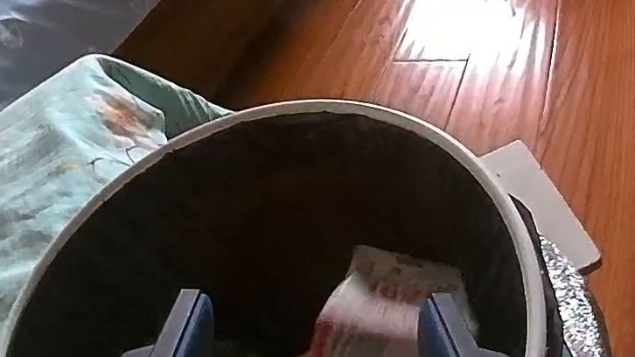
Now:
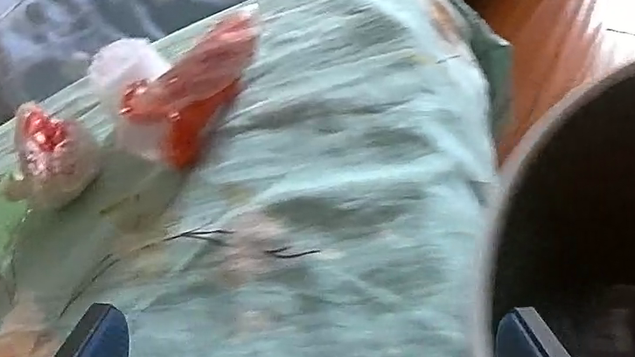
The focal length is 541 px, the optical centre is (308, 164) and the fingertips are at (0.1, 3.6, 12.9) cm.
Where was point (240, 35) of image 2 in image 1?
out of view
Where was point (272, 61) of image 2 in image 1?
out of view
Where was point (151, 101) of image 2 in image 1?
out of view
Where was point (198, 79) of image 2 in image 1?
out of view
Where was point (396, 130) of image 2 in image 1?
[37, 232]
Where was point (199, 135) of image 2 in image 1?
out of view
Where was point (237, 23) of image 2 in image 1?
out of view
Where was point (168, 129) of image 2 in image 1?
out of view
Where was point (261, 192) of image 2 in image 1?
out of view
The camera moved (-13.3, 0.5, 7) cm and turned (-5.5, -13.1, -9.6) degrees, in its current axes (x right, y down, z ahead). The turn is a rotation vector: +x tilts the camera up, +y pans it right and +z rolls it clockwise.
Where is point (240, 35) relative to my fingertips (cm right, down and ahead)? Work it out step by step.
In image 1: out of view, so can't triangulate
Estimated depth ≈ 31.2 cm
Right of the camera ≈ -4.0 cm
Down from the camera ≈ -7.6 cm
From the fingertips = (right, down, depth) - fingertips = (-4.0, -7.6, 31.2) - (0.1, 3.6, 12.9) = (-4.1, -11.2, 18.3) cm
Between the fingers? no
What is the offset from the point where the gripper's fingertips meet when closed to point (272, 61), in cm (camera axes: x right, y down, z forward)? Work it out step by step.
In image 1: out of view, so can't triangulate
Estimated depth ≈ 34.5 cm
Right of the camera = (x - centre x) · depth / focal length = (272 - 308) · 34.5 / 541 = -2.3 cm
Down from the camera = (y - centre y) · depth / focal length = (61 - 164) · 34.5 / 541 = -6.6 cm
From the fingertips = (right, down, depth) - fingertips = (-2.3, -6.6, 34.5) - (0.1, 3.6, 12.9) = (-2.4, -10.2, 21.6) cm
Between the fingers? no
